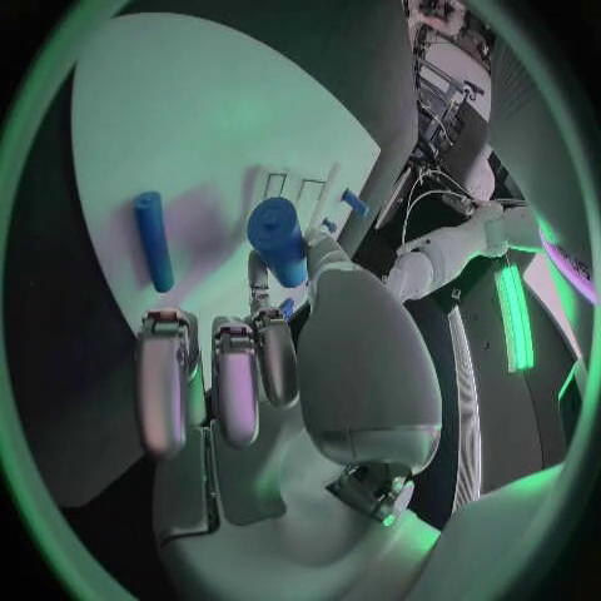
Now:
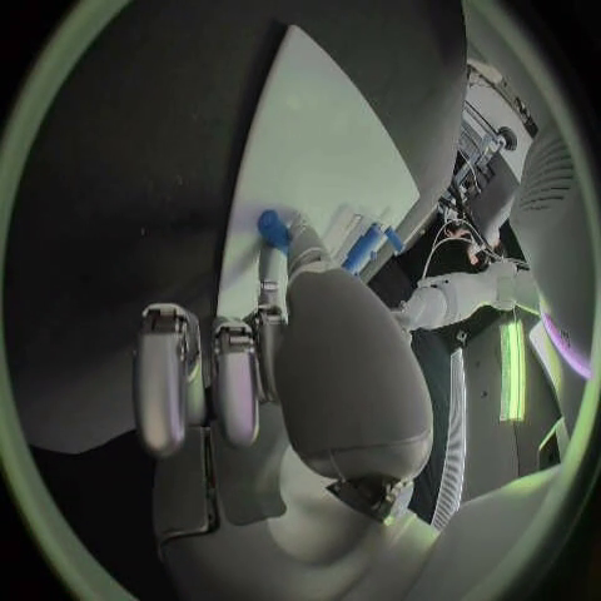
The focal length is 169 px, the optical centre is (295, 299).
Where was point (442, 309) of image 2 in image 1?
[429, 273]
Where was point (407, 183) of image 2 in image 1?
[354, 130]
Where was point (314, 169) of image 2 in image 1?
[174, 135]
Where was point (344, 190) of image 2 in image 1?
[246, 149]
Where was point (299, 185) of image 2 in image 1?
[161, 164]
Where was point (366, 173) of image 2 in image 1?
[273, 118]
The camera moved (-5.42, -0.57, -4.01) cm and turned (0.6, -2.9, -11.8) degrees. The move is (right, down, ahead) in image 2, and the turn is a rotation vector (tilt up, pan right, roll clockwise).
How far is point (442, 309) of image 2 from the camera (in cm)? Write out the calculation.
Match in image 1: (429, 273)
Lens distortion: too large to triangulate
Depth by eye: about 32.5 cm
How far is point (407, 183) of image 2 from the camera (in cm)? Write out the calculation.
Match in image 1: (354, 130)
Lens distortion: too large to triangulate
Depth by eye: about 19.6 cm
